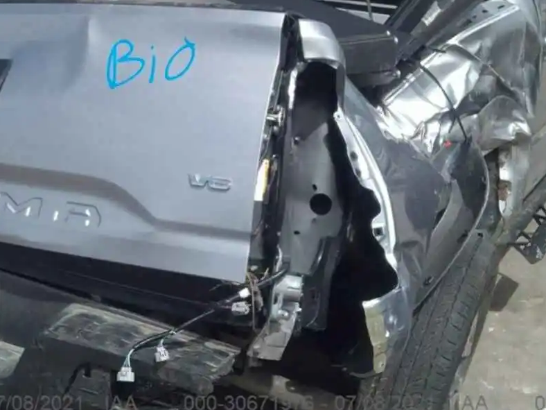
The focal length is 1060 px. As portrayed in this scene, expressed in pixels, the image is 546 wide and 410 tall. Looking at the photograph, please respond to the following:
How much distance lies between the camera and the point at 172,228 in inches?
97.2

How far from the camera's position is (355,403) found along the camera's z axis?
3.06 m

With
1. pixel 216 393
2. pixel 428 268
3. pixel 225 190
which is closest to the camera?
pixel 225 190

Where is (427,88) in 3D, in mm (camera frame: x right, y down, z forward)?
(453, -344, 3176)

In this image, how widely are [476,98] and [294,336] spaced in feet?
3.76

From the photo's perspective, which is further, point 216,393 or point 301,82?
point 216,393

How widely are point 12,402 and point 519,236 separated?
253cm

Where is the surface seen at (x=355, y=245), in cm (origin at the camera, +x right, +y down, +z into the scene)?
(20, 10, 264)

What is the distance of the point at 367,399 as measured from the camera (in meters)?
3.32

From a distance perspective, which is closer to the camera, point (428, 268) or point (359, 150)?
point (359, 150)

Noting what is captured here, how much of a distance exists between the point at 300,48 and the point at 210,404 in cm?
158

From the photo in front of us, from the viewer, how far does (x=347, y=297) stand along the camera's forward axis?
106 inches

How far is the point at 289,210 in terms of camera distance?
2.58 meters

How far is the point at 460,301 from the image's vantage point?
3.45 meters

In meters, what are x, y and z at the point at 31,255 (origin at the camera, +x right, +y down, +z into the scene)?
(-0.64, 0.13, 2.78)

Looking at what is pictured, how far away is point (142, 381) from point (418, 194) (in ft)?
2.77

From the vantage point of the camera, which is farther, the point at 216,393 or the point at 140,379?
the point at 216,393

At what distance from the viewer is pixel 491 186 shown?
145 inches

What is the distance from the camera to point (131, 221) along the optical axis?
8.20 ft

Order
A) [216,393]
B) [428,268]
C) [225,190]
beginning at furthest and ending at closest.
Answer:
[216,393] > [428,268] > [225,190]

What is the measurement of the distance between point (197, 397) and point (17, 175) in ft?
2.31

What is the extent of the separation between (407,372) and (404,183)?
834mm

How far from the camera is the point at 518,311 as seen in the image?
5.14 metres
